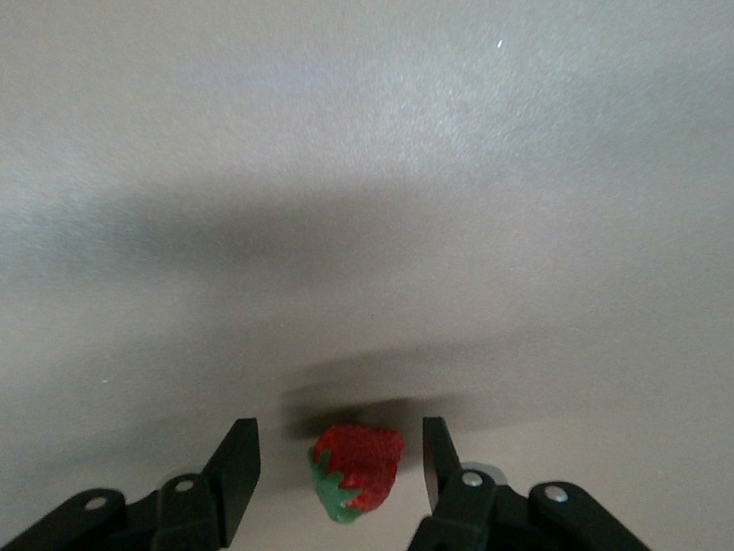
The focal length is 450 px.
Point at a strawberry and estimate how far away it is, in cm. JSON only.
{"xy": [356, 458], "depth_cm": 15.0}
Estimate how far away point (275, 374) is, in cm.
16.4
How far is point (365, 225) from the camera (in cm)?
15.2
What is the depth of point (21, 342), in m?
0.156
